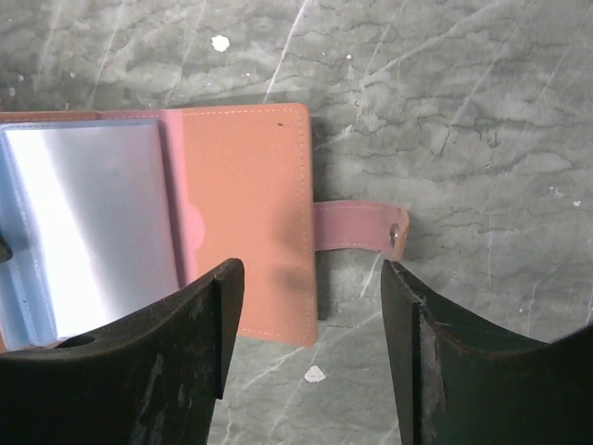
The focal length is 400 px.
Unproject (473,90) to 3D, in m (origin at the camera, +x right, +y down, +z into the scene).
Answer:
(0.069, -0.051, 0.151)

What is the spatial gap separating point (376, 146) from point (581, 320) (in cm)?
11.4

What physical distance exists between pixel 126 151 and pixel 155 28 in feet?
0.184

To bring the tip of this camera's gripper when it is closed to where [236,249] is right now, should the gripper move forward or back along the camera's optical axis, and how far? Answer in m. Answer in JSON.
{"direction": "forward", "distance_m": 0.033}

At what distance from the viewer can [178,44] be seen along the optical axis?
0.583ft

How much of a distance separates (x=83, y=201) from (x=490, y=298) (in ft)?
0.572

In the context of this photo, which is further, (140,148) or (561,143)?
(140,148)

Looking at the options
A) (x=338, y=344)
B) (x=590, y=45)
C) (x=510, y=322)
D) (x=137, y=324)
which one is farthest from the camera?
(x=338, y=344)

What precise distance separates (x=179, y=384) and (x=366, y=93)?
12.6 cm

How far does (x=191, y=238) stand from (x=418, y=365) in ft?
0.434

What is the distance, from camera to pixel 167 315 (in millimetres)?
97

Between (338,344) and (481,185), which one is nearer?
(481,185)

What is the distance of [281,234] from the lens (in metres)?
0.172

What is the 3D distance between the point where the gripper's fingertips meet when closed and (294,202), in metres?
0.032

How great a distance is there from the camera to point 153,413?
7.5 cm

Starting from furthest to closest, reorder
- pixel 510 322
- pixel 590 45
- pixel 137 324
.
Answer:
pixel 510 322 > pixel 590 45 > pixel 137 324

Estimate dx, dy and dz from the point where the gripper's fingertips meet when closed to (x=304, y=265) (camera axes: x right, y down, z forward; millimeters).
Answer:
(-2, 0, 23)

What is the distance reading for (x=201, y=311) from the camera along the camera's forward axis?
0.104m

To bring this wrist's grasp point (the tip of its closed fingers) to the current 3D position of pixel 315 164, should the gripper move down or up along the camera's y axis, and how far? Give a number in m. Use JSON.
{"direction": "up", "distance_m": 0.043}

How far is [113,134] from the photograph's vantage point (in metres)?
0.169

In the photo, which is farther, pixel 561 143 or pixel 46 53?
pixel 46 53

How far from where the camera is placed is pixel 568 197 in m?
0.151

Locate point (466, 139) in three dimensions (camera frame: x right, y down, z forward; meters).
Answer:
(0.068, -0.033, 0.156)

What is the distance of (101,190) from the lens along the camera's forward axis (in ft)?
0.556

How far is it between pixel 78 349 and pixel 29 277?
0.132 metres

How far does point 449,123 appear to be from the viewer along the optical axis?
0.156m

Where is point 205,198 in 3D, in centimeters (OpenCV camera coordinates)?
(-4.0, -1.1, 18.3)
